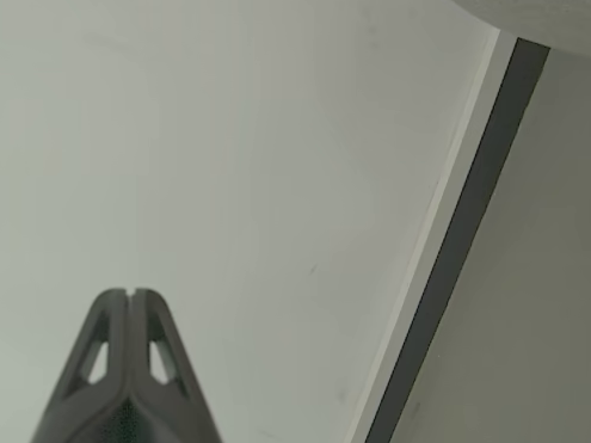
<question>Which is at less depth: the spot at pixel 414,351 or the spot at pixel 537,6?</question>
<answer>spot at pixel 537,6</answer>
<question>Which is at less depth: the spot at pixel 357,289 or the spot at pixel 454,18?</question>
<answer>spot at pixel 454,18</answer>
<question>Which is at less depth: the spot at pixel 303,139 or the spot at pixel 124,55?</question>
<answer>spot at pixel 124,55</answer>
<question>Estimate depth: the spot at pixel 68,300. In cm, please. Digits only.</question>
<answer>67</answer>
